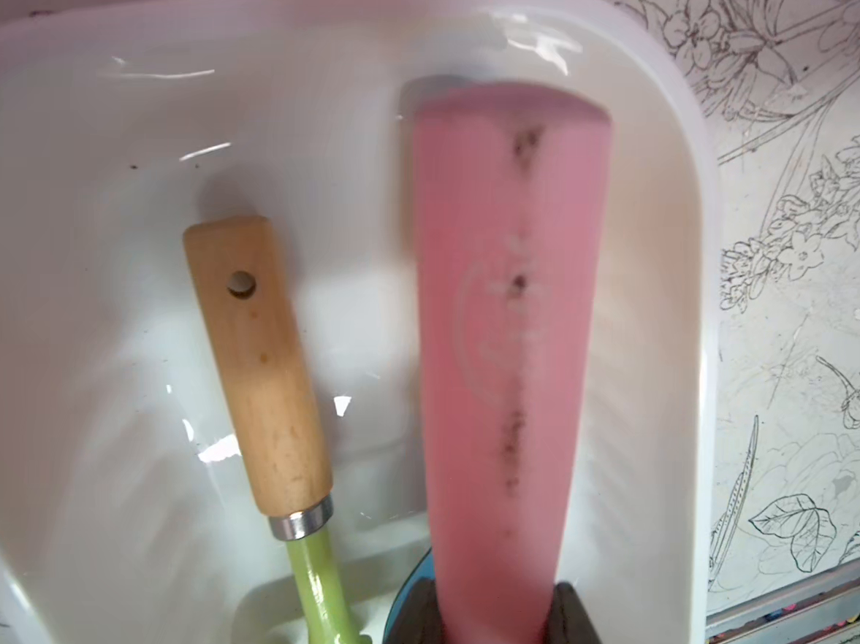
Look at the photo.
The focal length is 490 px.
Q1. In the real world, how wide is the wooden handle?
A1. About 22 mm

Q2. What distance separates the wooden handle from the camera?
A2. About 127 mm

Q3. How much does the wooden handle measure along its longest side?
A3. About 80 mm

